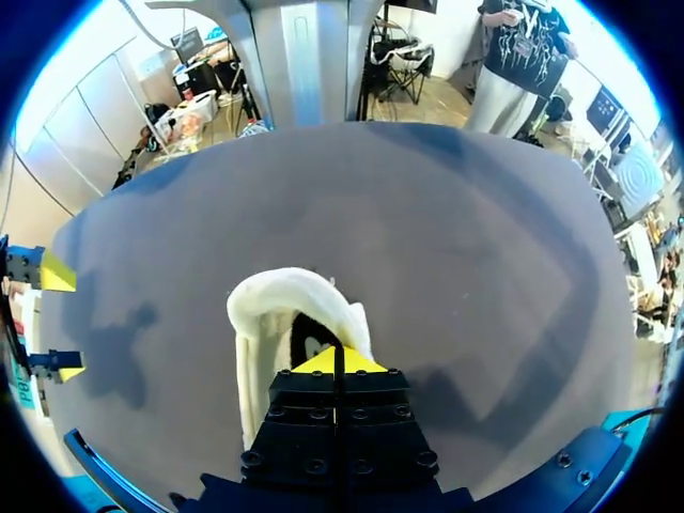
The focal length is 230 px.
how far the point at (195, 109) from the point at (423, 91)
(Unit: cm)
Approx. 220.9 centimeters.
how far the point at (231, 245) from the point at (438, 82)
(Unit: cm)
Approx. 301.4 centimeters.
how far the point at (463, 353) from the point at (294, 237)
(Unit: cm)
Approx. 20.4 centimeters.
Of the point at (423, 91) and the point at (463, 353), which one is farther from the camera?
The point at (423, 91).
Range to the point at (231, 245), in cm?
Approx. 22.3 centimeters.
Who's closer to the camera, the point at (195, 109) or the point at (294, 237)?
The point at (294, 237).
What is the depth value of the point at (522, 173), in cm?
Approx. 27.8 centimeters.
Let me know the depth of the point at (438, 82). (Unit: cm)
Approx. 189.6 centimeters.
